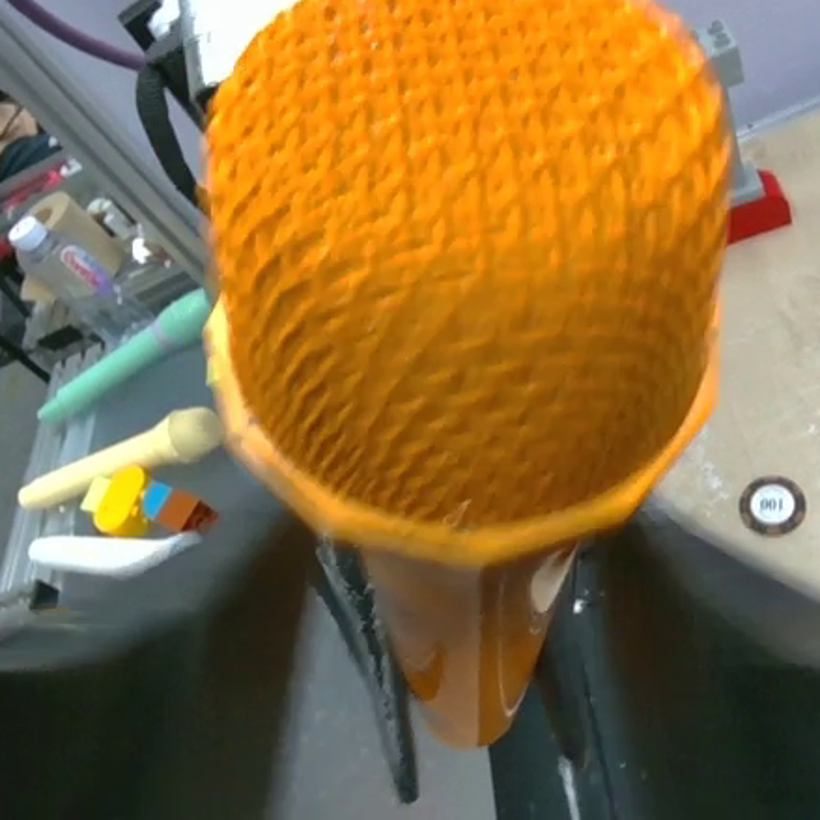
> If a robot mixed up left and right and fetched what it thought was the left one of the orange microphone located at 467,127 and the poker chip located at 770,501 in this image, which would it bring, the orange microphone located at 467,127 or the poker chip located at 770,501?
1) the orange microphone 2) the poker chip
2
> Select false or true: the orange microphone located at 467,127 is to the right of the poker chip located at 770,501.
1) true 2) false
2
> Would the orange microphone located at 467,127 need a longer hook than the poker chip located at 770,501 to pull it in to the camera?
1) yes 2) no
2
